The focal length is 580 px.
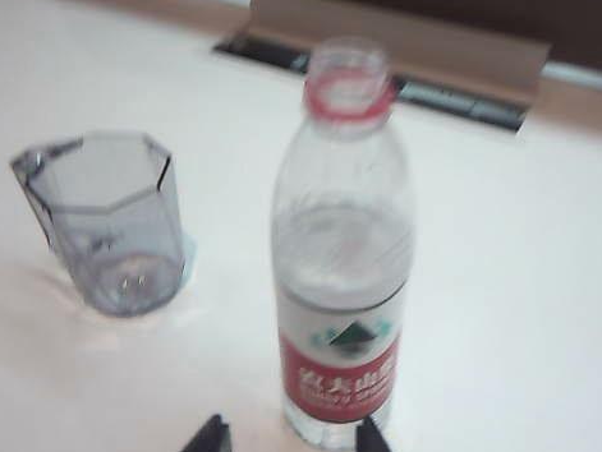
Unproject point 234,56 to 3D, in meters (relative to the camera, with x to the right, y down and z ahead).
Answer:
(-0.078, -0.201, 0.695)

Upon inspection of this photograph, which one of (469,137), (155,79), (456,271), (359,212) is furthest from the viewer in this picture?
(155,79)

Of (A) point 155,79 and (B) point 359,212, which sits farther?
(A) point 155,79

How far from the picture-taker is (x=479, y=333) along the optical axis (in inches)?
14.99

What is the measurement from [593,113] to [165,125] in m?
0.438

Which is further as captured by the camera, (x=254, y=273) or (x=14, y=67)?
(x=14, y=67)

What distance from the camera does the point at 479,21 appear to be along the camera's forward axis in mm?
628

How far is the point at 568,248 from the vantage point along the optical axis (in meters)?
0.437

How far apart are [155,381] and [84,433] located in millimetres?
46

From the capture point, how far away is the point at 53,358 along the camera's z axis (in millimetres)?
382

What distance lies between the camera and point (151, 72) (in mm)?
669

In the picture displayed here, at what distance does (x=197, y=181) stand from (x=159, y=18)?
1.202ft

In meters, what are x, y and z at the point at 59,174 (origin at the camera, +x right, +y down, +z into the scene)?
(-0.150, -0.032, 0.377)

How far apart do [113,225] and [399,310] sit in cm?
17.2

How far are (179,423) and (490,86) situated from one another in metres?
0.484

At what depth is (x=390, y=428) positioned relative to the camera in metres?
0.334

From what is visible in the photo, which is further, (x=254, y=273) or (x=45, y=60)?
(x=45, y=60)

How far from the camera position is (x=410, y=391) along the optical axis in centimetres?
35.1

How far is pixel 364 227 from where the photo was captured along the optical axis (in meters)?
0.217

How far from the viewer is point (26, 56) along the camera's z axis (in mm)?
701

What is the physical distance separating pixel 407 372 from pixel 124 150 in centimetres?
22.8

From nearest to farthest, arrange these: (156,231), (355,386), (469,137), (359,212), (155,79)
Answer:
(359,212), (355,386), (156,231), (469,137), (155,79)

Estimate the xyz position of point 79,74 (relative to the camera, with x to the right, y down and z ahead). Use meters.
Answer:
(-0.244, -0.168, 0.666)
